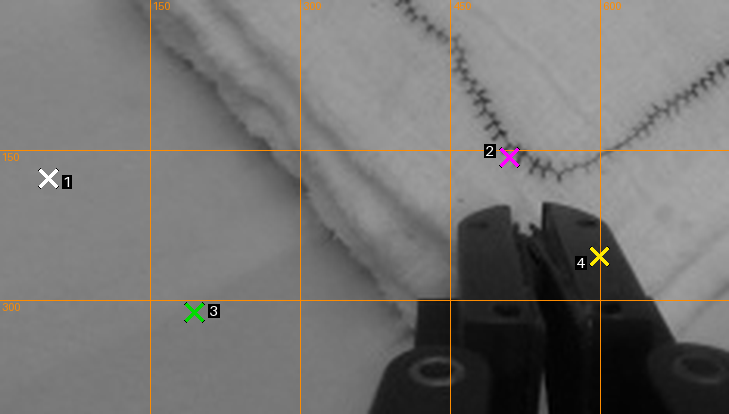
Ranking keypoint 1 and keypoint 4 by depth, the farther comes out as keypoint 1.
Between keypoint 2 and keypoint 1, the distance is 3.1 in.
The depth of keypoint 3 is 4.5 in.
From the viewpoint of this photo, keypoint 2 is 4.4 in away.
